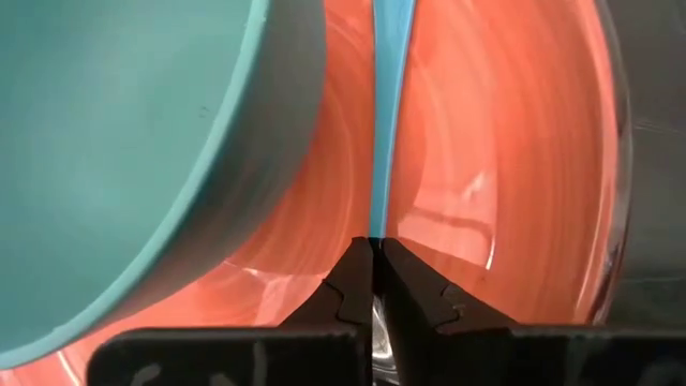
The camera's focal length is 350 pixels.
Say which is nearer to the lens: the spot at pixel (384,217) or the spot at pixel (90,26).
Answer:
spot at pixel (384,217)
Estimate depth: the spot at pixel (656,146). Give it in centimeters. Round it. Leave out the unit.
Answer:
10
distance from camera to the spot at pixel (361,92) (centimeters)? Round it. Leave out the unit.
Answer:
12
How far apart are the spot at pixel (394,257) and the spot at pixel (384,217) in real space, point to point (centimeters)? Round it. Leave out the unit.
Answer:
3
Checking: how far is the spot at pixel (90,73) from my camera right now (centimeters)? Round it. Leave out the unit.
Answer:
15
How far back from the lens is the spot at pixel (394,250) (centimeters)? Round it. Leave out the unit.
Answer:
9
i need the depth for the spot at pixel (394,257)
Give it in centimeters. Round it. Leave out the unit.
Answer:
9
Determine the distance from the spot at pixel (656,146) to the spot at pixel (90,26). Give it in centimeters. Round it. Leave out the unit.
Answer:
21
